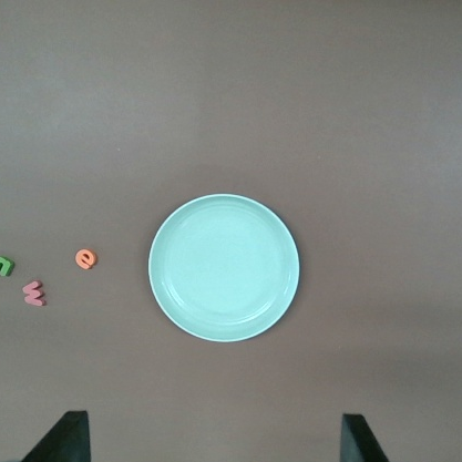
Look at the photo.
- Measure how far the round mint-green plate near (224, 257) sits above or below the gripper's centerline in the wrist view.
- About 1.0 inches up.
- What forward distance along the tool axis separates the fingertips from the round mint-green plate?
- The round mint-green plate is 16.7 inches ahead.
